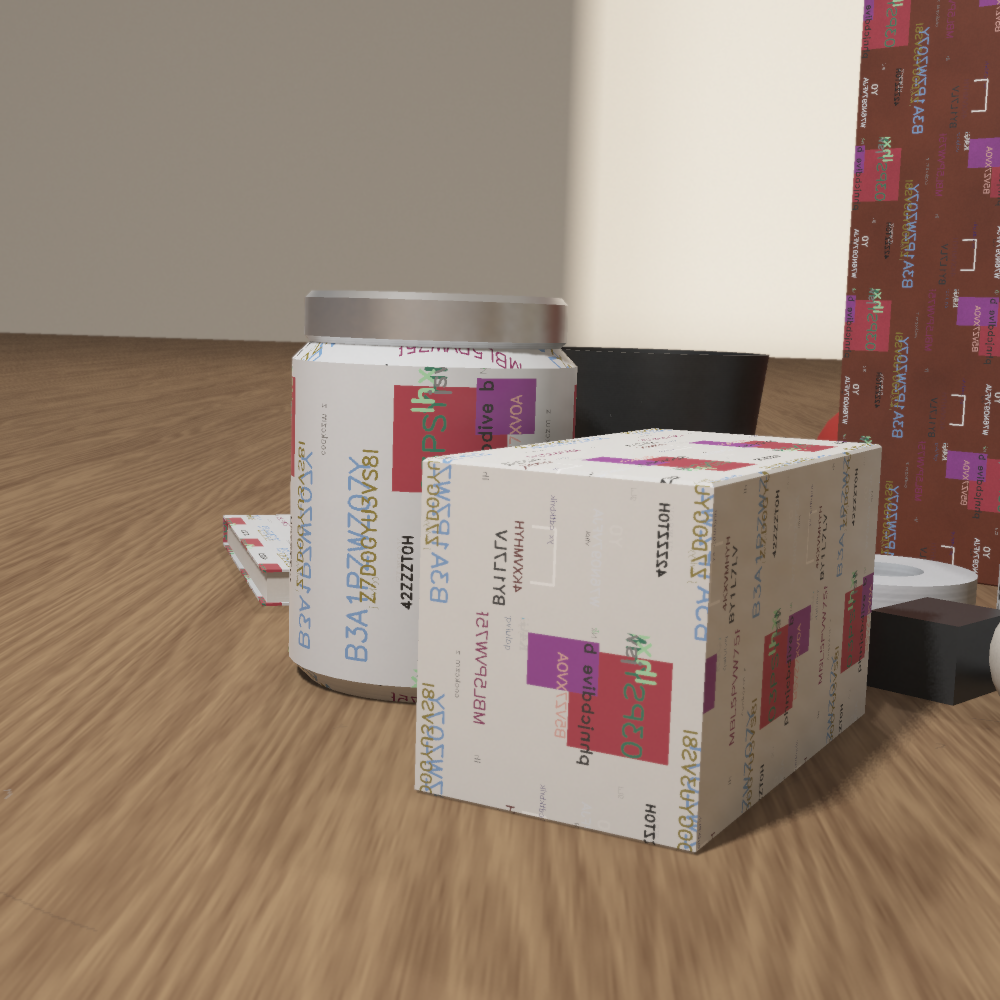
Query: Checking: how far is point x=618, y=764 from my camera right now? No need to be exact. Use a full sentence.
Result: From the viewpoint of this photo, point x=618, y=764 is 12 in away.
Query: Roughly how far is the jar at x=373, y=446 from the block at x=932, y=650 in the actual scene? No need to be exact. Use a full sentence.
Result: Taking depth into account, the jar at x=373, y=446 and the block at x=932, y=650 are 7 in apart.
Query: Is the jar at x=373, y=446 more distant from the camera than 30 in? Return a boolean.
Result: False
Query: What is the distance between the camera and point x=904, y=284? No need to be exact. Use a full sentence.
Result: Along the camera's viewing axis, point x=904, y=284 is 25 in out.
